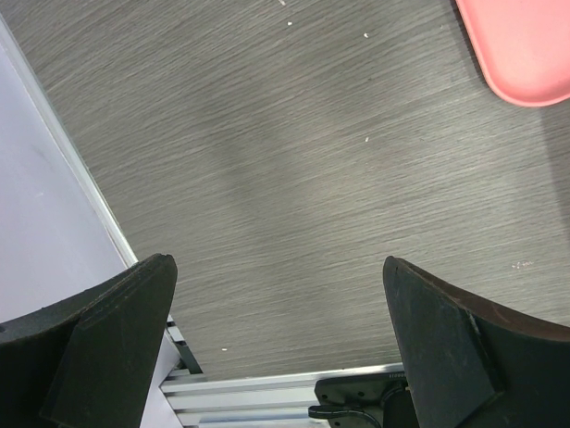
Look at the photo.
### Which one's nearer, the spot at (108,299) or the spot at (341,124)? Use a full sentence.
Out of the spot at (108,299) and the spot at (341,124), closest to the camera is the spot at (108,299).

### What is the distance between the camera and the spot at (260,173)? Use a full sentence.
From the viewpoint of this photo, the spot at (260,173) is 31.5cm away.

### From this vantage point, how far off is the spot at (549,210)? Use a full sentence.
The estimated depth of the spot at (549,210) from the camera is 26.1cm.

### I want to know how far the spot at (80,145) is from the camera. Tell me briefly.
The spot at (80,145) sits 35.8cm from the camera.

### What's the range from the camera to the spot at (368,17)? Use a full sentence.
The range from the camera to the spot at (368,17) is 24.7cm.

